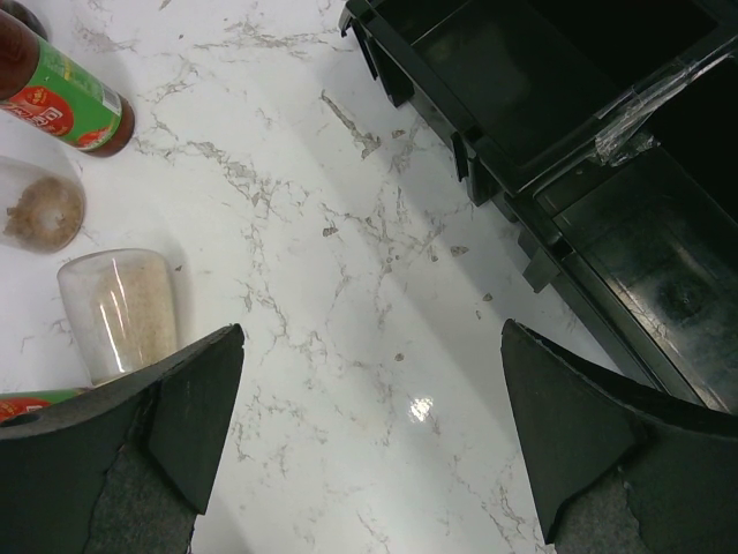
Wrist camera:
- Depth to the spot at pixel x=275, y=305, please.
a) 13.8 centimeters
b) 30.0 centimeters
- b
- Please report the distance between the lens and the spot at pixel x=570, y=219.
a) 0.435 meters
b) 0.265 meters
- b
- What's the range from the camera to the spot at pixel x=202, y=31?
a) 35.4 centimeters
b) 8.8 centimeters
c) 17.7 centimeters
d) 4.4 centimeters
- a
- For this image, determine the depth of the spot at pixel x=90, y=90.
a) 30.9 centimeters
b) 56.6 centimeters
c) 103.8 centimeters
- a
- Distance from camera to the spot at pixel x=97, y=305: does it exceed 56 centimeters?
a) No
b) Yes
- a
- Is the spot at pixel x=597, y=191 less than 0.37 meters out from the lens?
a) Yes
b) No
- a
